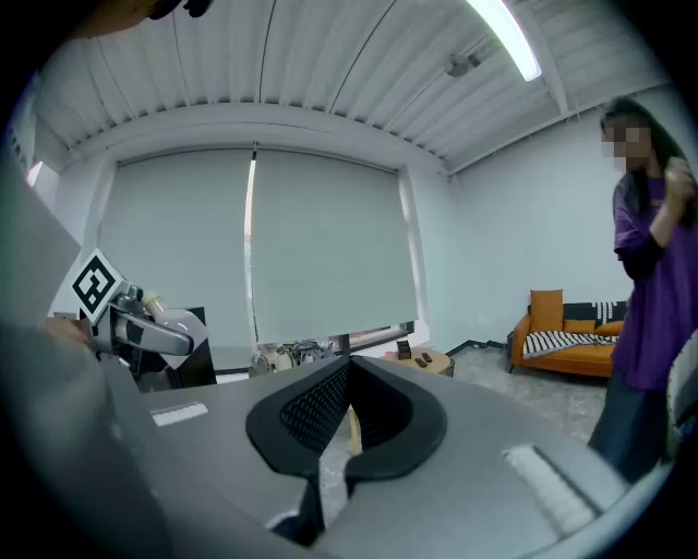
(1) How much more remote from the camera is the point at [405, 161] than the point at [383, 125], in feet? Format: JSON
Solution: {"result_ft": 1.0}
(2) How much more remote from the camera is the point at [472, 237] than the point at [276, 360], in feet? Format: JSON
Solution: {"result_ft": 3.2}
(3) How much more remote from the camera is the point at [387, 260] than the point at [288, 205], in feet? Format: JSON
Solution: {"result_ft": 1.2}
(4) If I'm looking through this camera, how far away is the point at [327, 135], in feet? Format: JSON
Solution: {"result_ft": 4.7}
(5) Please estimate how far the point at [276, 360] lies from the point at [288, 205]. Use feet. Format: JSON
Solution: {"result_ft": 4.4}
